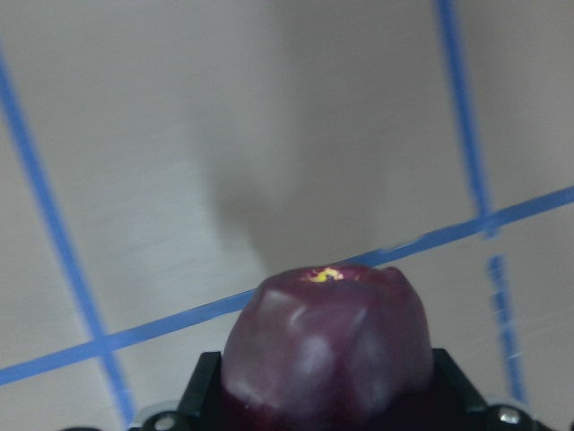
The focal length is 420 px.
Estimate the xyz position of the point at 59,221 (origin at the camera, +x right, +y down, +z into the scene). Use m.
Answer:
(-0.131, 0.002, 0.237)

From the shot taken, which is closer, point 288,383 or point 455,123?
point 288,383

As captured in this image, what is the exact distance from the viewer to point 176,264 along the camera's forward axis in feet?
0.804

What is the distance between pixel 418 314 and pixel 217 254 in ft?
0.406

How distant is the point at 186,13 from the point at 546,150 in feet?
0.725

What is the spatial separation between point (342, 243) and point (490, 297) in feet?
0.332

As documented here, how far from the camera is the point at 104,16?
0.220 meters

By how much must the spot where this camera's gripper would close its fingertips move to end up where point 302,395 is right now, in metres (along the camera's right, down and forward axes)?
(-0.008, 0.004, -0.016)

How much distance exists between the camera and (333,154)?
0.240 meters

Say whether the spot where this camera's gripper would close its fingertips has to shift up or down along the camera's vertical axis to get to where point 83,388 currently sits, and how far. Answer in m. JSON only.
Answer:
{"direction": "down", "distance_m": 0.047}

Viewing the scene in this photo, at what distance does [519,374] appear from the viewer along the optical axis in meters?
0.272

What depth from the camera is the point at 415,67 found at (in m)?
0.235

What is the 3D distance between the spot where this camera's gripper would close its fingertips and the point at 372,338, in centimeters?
2.6

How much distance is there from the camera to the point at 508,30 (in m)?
0.234

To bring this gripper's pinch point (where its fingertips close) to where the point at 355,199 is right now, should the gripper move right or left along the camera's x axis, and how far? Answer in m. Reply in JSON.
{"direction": "right", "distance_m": 0.027}

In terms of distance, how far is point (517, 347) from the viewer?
0.881 feet

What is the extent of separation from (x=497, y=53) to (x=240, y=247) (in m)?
0.185

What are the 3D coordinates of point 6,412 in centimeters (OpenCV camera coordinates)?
(-17.3, 12.0, 25.3)

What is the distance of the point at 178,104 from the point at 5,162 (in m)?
0.101

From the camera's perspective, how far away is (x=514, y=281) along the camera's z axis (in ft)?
0.855

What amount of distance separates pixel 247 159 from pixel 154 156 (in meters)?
0.052

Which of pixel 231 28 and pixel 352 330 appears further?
pixel 231 28

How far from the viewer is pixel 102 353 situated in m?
0.251

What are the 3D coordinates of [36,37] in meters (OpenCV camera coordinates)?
(-0.134, -0.096, 0.220)

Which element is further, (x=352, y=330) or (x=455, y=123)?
(x=455, y=123)

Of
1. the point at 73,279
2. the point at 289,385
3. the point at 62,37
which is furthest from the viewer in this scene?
the point at 73,279

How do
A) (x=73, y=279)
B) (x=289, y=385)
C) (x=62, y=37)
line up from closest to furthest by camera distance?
1. (x=289, y=385)
2. (x=62, y=37)
3. (x=73, y=279)
